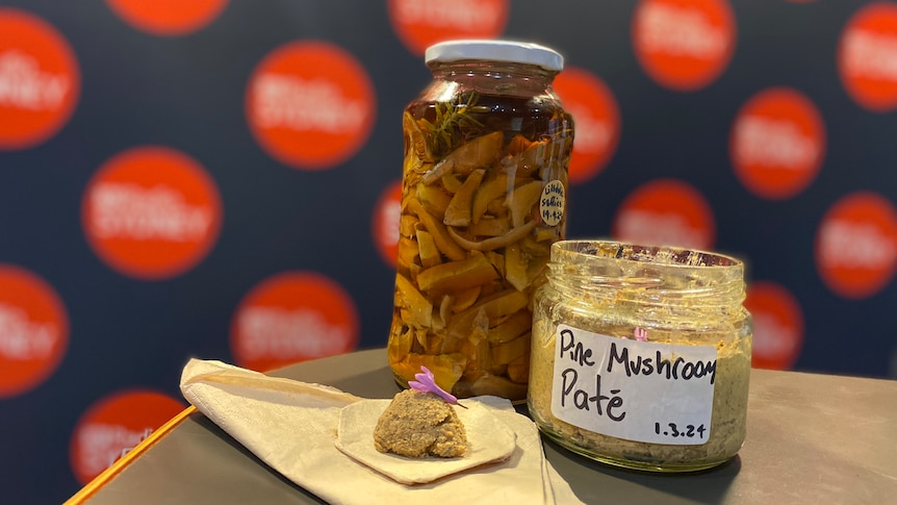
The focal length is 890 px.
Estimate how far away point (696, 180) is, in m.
0.634
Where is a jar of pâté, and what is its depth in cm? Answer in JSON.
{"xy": [642, 355], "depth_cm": 35.1}
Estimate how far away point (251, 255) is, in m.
0.588
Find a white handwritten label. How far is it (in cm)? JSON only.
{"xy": [633, 387], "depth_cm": 35.2}
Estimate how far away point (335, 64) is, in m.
0.581
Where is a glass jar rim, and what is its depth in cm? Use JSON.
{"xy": [643, 254], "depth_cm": 42.5}
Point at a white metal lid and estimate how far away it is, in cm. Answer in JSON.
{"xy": [495, 52], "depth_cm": 40.8}
